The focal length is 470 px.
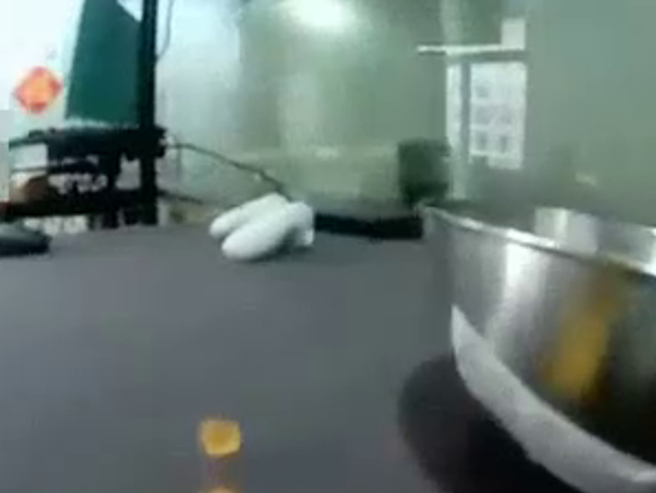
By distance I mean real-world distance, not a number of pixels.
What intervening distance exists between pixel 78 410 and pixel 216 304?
161 mm

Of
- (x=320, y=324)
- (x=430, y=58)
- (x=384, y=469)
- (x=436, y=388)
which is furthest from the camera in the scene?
(x=430, y=58)

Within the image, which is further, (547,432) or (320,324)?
(320,324)

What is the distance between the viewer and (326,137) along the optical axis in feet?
2.93

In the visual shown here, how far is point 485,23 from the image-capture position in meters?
0.56

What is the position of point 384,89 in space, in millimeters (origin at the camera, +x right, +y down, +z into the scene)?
(99, -266, 748)

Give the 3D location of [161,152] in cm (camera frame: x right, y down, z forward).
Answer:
(-31.7, -19.1, 85.3)

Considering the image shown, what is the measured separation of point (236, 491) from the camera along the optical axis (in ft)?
0.44

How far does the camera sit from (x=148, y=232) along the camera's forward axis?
0.64 m

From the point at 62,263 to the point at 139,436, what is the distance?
36.0cm

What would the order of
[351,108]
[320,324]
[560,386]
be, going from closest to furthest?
[560,386] < [320,324] < [351,108]

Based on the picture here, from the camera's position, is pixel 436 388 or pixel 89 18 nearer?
pixel 436 388

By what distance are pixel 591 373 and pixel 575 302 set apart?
0.02 metres

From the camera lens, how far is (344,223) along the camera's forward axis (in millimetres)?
661

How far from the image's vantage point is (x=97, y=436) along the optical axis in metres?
0.15

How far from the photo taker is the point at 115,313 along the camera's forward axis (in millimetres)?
294

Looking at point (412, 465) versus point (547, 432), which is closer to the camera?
point (547, 432)

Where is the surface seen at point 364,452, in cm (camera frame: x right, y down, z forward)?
(1.5, 7.6, 16.2)

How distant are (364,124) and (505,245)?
0.73m

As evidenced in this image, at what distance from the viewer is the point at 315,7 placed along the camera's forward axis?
859 millimetres

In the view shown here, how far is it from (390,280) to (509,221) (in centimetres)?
21.6

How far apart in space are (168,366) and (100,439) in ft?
0.23

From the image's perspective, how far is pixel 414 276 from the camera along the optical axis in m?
0.44
